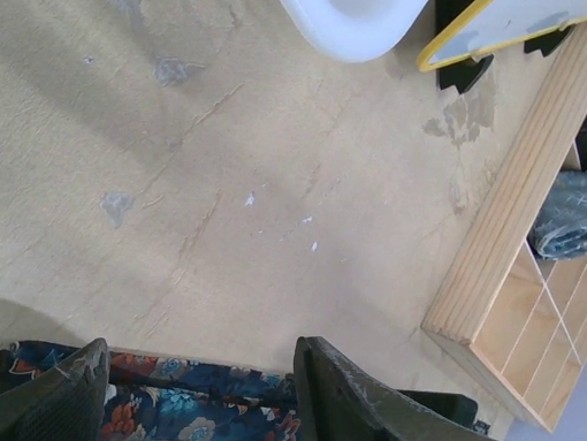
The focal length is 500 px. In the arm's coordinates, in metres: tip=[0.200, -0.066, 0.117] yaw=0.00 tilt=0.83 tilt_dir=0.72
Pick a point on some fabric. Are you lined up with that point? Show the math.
Fabric: at (580, 221)
Going straight down, the gripper lands at: (67, 258)
Error right in the image: about 0.445 m
Error up in the image: about -0.032 m (measured parallel to the ground, though from here the point appears above the landing spot)
Image right, in the arm's axes = (cos(yaw), sin(yaw)) = (cos(0.00), sin(0.00)) = (1.000, 0.000)
Image up, in the arm's axes = (-sin(yaw), cos(yaw)) = (0.000, 1.000)
Move = error right * image right + error up * image up = 0.445 * (1.000, 0.000) + (-0.032) * (0.000, 1.000) = (0.445, -0.032) m
Goal = tip + move = (0.200, -0.066) + (0.445, -0.032) = (0.645, -0.098) m
Distance to move = sqrt(0.445^2 + (-0.032)^2) = 0.446 m
Lined up (within 0.02 m)? 0.446 >= 0.02, so no
